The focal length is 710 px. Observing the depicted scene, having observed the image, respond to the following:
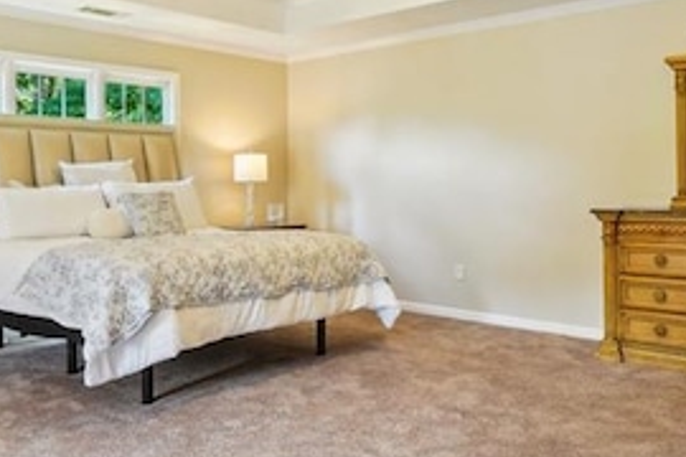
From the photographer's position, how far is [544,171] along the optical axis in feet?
18.2

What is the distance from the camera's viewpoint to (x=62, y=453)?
2.90m

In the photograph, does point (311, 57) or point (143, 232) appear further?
point (311, 57)

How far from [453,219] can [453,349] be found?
1.48 meters

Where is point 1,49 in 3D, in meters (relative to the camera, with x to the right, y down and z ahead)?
(-2.54, -1.33, 5.05)

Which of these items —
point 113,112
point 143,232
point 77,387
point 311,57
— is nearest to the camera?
point 77,387

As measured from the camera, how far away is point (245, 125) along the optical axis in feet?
22.3

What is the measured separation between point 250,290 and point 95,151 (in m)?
2.32

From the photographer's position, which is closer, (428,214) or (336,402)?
(336,402)

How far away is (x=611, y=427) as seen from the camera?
3.35 m

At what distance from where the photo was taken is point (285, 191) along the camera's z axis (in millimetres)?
7259

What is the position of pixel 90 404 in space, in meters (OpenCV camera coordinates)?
(-1.30, 0.89, 3.55)

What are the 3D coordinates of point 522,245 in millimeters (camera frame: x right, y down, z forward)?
(1381, 120, 5678)

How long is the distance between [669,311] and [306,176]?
12.1ft

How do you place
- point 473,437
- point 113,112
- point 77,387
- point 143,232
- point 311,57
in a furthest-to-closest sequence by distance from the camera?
point 311,57 → point 113,112 → point 143,232 → point 77,387 → point 473,437

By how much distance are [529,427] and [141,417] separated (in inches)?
71.7

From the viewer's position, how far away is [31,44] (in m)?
5.22

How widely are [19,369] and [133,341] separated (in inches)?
49.5

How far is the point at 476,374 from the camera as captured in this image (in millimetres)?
4277

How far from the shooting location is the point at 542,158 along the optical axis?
5.55 m

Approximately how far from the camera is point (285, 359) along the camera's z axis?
14.9ft

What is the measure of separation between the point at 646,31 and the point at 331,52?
2.84m

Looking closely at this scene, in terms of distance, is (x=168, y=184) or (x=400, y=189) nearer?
(x=168, y=184)
